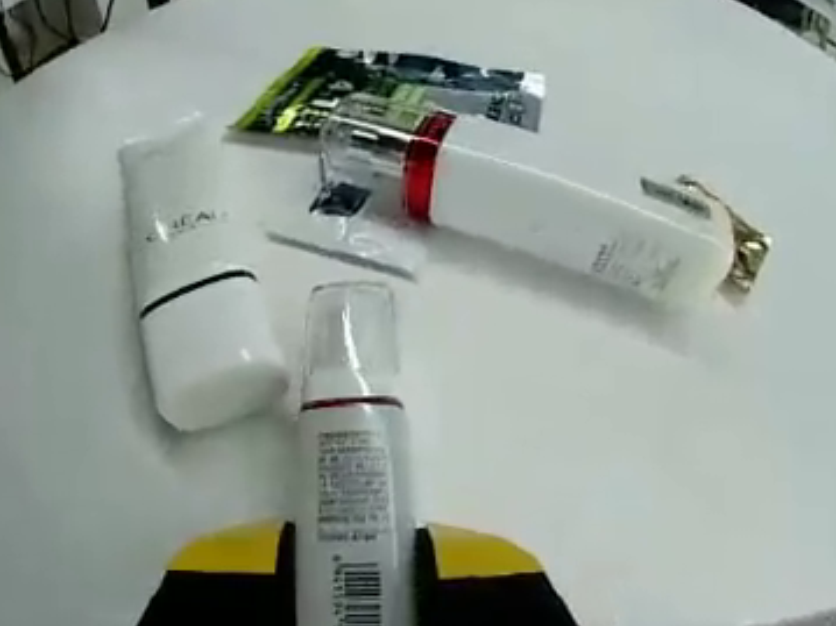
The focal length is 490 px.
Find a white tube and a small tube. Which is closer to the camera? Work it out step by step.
White tube: pixel (189, 278), depth ≈ 14.9 cm
Small tube: pixel (355, 499), depth ≈ 10.8 cm
Comparison: 10.8 < 14.9
Closer: small tube
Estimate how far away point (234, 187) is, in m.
0.22
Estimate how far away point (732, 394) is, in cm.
14.8
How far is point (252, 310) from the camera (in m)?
0.14
